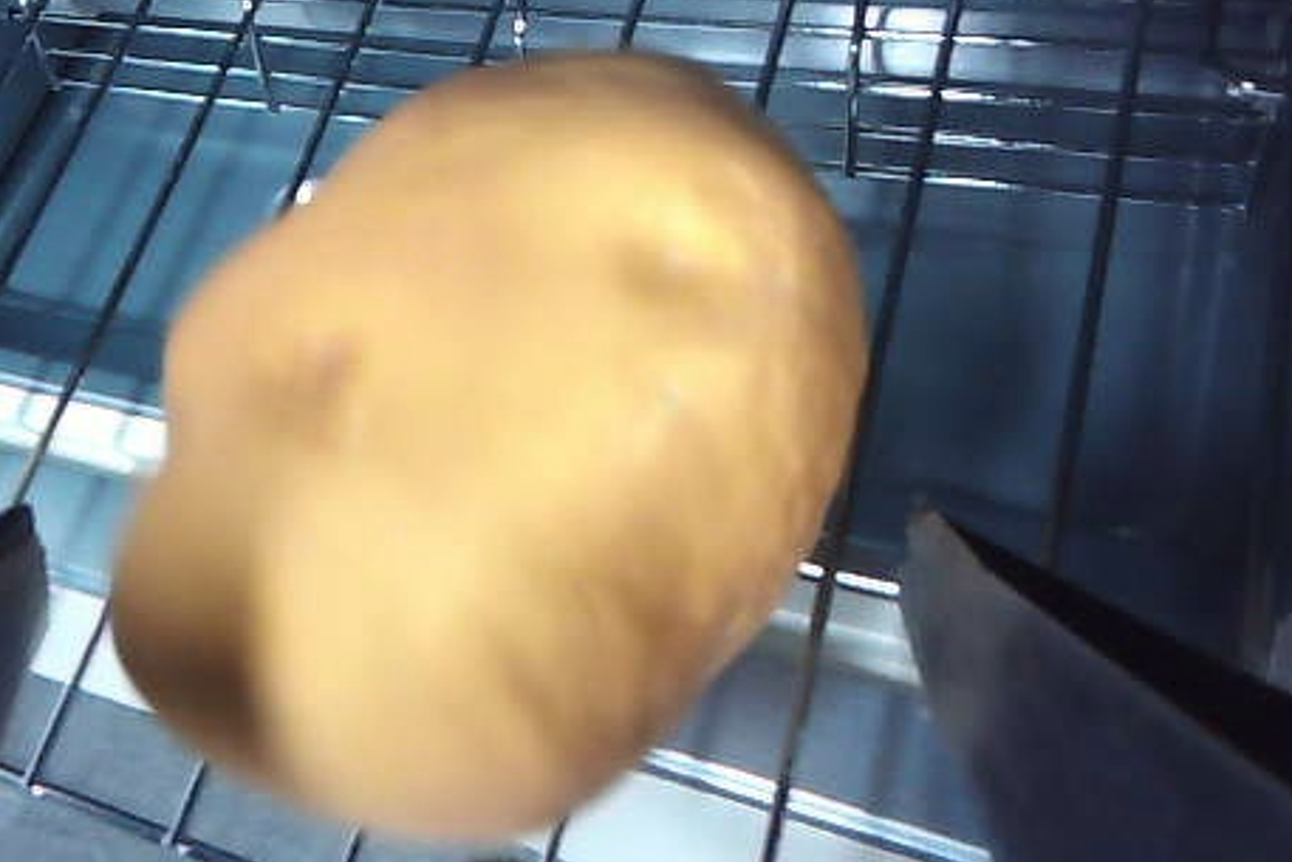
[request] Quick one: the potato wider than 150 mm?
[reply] no
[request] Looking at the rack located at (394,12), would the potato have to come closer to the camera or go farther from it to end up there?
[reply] farther
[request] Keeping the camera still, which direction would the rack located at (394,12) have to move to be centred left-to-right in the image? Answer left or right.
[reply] right
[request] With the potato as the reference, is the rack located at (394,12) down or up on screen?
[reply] up
